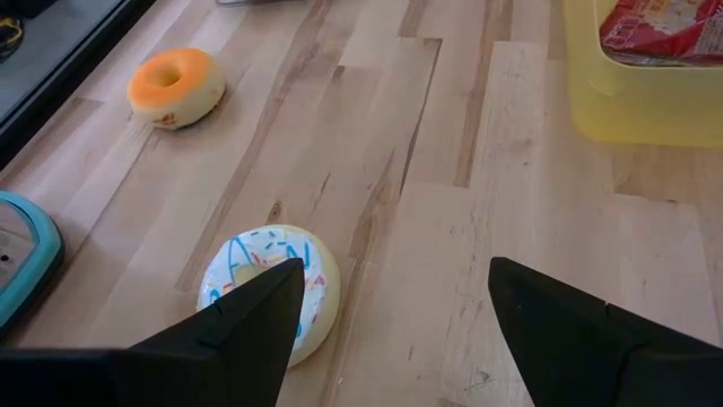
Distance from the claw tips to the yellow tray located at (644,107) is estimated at 19.8cm.
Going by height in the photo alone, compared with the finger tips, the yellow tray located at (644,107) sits higher.
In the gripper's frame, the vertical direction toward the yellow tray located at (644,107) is up.
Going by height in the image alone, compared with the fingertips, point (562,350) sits lower.
